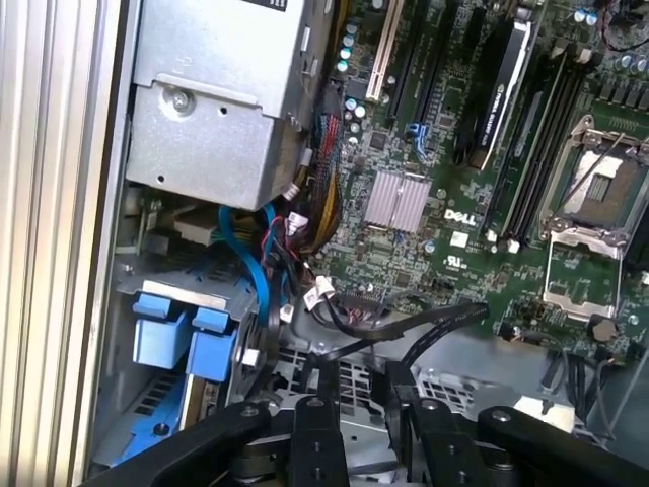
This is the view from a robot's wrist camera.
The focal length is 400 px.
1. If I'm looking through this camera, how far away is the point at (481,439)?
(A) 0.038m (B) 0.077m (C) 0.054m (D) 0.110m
D
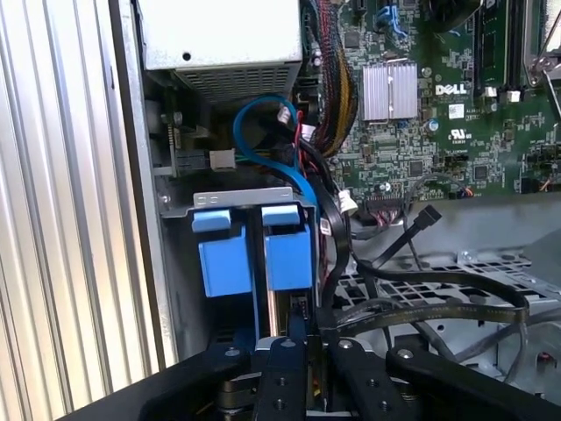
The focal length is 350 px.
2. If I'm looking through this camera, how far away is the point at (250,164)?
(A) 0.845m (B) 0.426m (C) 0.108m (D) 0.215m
D
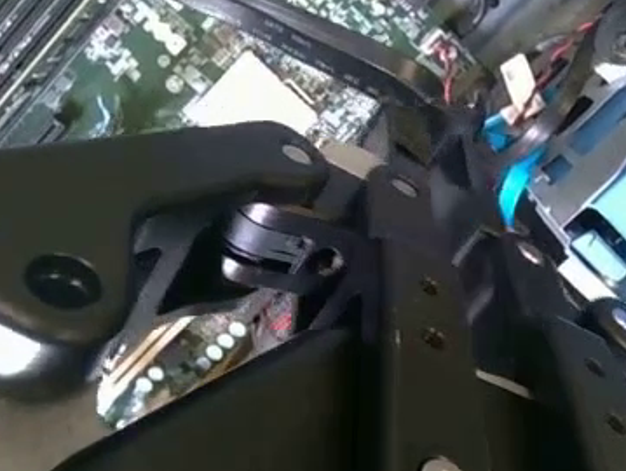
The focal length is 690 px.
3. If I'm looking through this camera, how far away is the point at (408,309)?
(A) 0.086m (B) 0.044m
A
